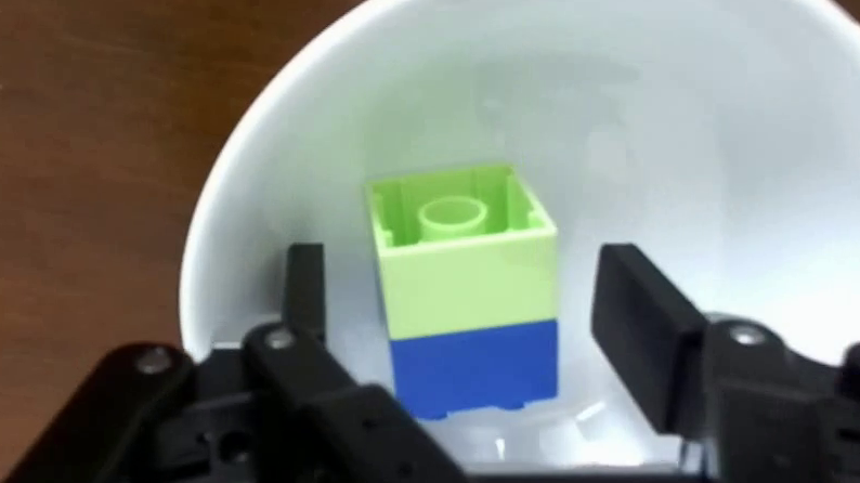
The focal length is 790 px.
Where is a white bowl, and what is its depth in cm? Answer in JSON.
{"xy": [737, 64], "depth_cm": 14.2}
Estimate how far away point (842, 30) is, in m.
0.128
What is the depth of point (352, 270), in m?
0.167
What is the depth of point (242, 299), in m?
0.150
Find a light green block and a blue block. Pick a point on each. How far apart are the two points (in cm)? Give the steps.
Light green block: at (465, 282), depth ≈ 14.1 cm
Blue block: at (473, 369), depth ≈ 14.7 cm
Offset in the image plane ≈ 1.7 cm
Depth offset = 14.7 - 14.1 = 0.6 cm
Total distance = √(offset in the image plane² + depth offset²) = √(1.7² + 0.6²) = 1.8 cm
